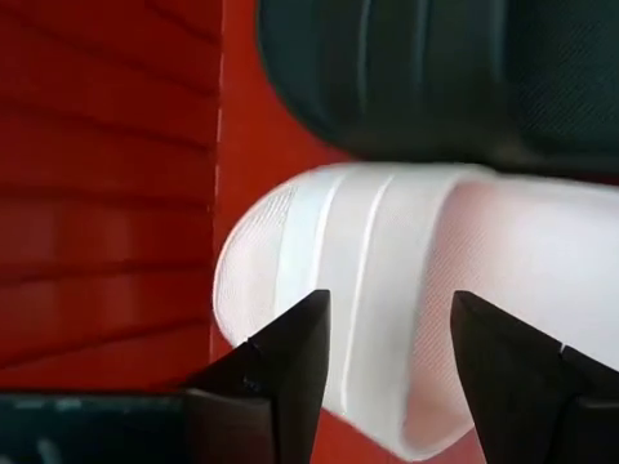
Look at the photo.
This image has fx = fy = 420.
The depth at the spot at pixel (x=583, y=31) is 4.7 inches.
The depth at the spot at pixel (x=285, y=364) is 2.6 inches.
The depth at the spot at pixel (x=161, y=275) is 9.0 inches.
The depth at the spot at pixel (x=477, y=383) is 3.3 inches.
The depth at the spot at pixel (x=363, y=360) is 5.3 inches.
The depth at the spot at pixel (x=90, y=319) is 7.9 inches.
The estimated distance from the spot at pixel (x=477, y=383) to the spot at pixel (x=90, y=319) is 7.0 inches.
